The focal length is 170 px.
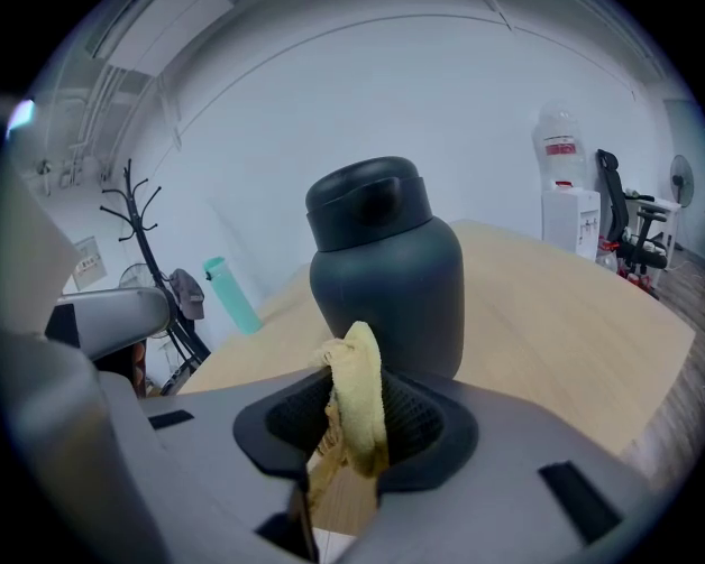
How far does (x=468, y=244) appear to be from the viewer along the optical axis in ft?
1.638

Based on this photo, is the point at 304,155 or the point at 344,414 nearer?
the point at 344,414

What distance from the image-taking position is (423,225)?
0.100 metres

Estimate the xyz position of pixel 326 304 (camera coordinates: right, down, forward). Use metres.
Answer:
(-0.019, 0.016, 0.119)

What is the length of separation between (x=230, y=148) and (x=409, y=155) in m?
1.159

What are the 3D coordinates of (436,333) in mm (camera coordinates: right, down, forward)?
(58, 36, 109)

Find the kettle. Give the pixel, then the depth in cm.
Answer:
(388, 275), 9.5 cm

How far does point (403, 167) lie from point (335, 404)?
0.154 meters

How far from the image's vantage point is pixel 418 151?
75.1cm

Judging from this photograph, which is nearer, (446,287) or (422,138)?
(446,287)

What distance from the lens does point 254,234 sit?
108.4 cm

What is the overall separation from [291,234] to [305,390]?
110.4 cm

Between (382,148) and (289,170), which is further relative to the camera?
(289,170)

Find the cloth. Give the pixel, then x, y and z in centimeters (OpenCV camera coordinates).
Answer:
(360, 380), at (0.5, 5.8, 9.2)

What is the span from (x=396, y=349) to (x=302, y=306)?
43.1 cm

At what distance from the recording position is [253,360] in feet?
1.095

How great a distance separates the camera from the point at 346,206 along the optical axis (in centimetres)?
9.2

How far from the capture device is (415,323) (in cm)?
10.3

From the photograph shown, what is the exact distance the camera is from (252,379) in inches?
10.94
